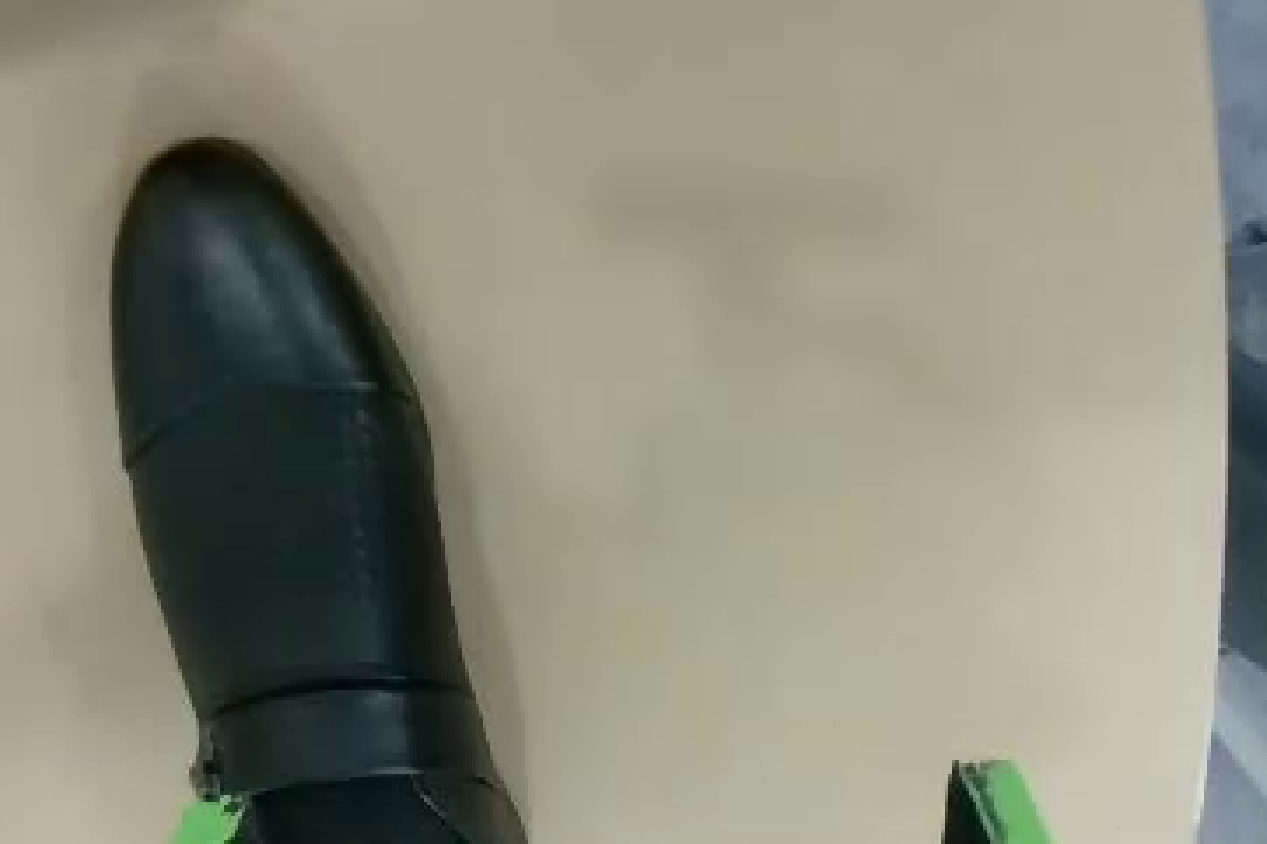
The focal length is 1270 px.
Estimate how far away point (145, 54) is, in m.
0.330
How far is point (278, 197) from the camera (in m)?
0.315
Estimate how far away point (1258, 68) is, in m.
1.153
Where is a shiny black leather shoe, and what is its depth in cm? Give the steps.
Position in the image: (267, 400)
Opposite edges: (181, 656), (450, 590)
Span in pixels = √((450 − 181)² + (656 − 590)²) = 277 px
Real span ≈ 7.4 cm
Depth = focal length × real span / span in pixels = 1270 × 7.4 / 277 = 33.9 cm
